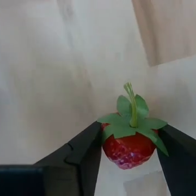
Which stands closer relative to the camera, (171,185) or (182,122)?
(171,185)

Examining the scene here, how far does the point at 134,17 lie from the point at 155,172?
0.100 m

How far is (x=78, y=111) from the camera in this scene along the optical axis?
108 millimetres

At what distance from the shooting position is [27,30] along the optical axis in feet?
0.339

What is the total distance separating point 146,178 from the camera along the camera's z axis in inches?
4.48

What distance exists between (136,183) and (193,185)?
5.9cm

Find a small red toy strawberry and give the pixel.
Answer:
(128, 148)

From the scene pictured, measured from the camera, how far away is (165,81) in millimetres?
109

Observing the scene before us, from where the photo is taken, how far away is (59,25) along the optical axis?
4.08 inches

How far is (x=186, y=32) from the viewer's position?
0.107 meters

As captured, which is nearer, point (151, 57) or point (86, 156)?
point (86, 156)

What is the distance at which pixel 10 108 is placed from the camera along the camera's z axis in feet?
0.350

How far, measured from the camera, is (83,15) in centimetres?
10.4

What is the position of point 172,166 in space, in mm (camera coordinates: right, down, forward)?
(35, 32, 78)

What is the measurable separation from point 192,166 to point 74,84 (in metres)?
0.074

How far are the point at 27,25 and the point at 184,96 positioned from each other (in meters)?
0.104

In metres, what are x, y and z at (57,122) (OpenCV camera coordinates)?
(-0.024, 0.015, 0.108)

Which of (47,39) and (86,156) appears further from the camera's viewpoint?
(47,39)
